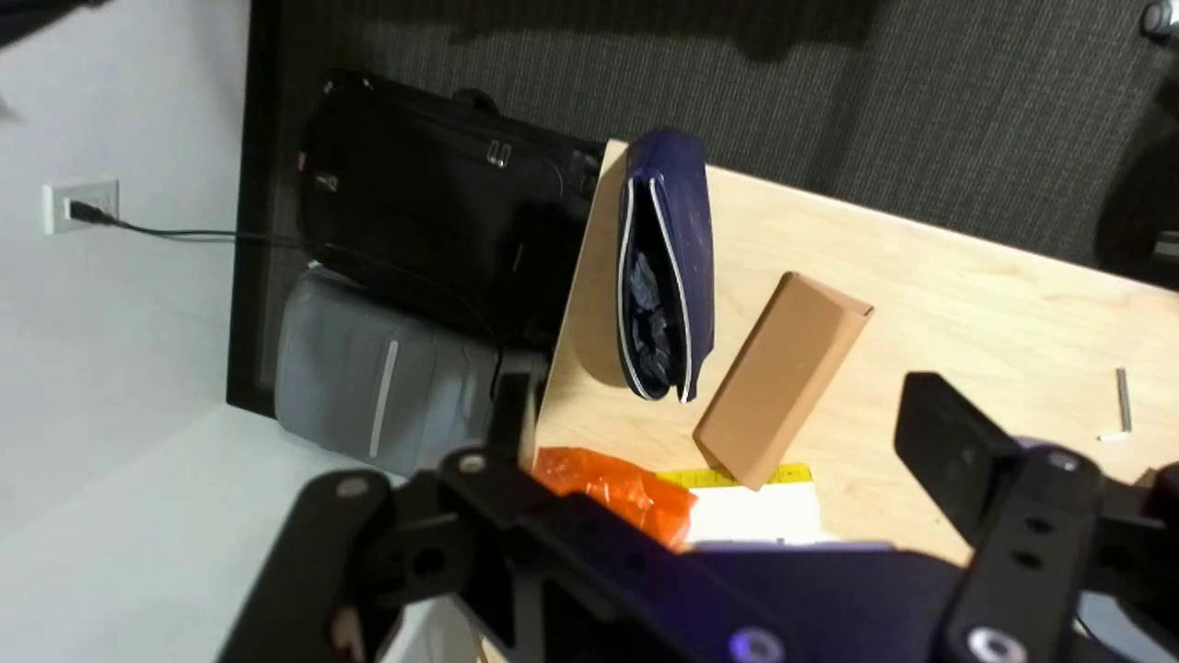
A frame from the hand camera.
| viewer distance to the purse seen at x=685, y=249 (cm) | 43.5 |
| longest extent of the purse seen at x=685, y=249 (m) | 0.190 |
